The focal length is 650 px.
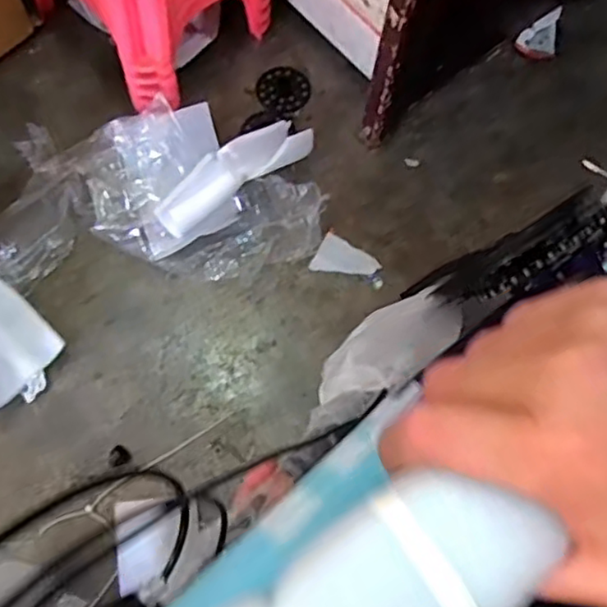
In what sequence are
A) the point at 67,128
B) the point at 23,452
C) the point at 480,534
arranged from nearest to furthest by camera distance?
the point at 480,534
the point at 23,452
the point at 67,128

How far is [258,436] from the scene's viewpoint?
2.494 ft

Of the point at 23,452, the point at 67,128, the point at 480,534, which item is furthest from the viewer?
the point at 67,128

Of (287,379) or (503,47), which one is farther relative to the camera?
(503,47)

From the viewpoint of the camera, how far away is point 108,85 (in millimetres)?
913

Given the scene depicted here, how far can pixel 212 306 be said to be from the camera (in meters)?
0.814

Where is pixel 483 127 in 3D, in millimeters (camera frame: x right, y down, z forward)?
(249, -244, 925)

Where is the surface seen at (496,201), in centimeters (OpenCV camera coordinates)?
(25.8, -13.6, 89.1)

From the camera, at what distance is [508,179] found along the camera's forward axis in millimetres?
904

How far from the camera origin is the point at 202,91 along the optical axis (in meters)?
0.926

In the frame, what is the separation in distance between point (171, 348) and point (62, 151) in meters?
0.321

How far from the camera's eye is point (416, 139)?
911mm

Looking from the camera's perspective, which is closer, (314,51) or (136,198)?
(136,198)

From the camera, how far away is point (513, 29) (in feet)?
3.178

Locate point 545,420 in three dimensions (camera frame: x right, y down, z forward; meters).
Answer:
(0.073, 0.036, 0.201)

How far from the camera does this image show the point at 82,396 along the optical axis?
0.763 m

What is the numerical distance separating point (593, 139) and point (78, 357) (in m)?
0.748

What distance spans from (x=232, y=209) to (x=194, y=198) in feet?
0.226

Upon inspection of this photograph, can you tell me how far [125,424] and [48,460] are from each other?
9.4cm

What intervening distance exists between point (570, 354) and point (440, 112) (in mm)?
779

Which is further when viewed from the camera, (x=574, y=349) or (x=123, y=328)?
(x=123, y=328)

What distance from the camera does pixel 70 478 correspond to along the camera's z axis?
2.378 feet

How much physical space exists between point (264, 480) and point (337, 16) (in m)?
0.683
